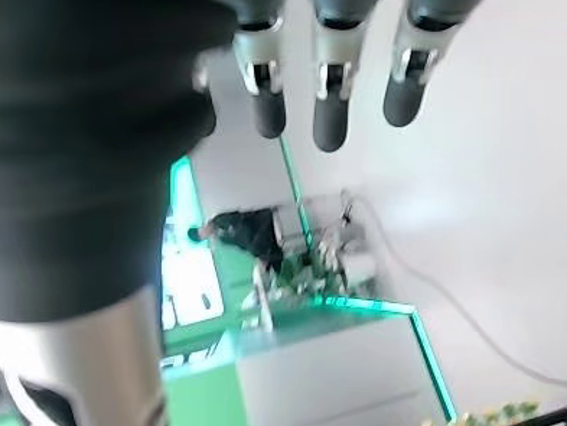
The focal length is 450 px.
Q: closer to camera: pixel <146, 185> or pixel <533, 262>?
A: pixel <146, 185>
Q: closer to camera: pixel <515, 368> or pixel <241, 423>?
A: pixel <515, 368>
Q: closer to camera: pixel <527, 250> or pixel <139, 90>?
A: pixel <139, 90>
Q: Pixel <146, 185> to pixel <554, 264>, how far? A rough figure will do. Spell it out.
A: five feet
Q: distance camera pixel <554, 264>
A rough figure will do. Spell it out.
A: four feet
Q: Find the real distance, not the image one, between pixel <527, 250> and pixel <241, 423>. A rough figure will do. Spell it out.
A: five feet
